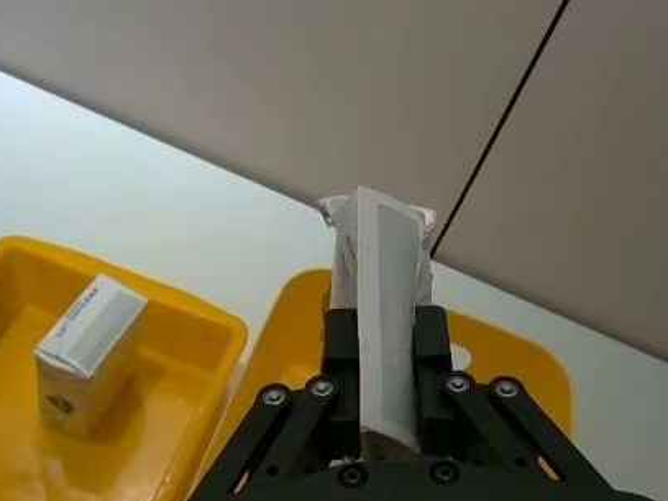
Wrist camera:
Prompt: What's the camera depth reading for the spot at (87,408), in millimeters? Digits only.
Response: 383

Prompt: Estimate how far from the lens the spot at (447,40) is. [millimeters] Digits only.
Response: 431

Prompt: Next, the distance between the spot at (447,40) and the spot at (381,403). [millimeters] Digits only.
Response: 337

Prompt: The spot at (35,490) is how far from the camera, in millimeters? Digits only.
Response: 396

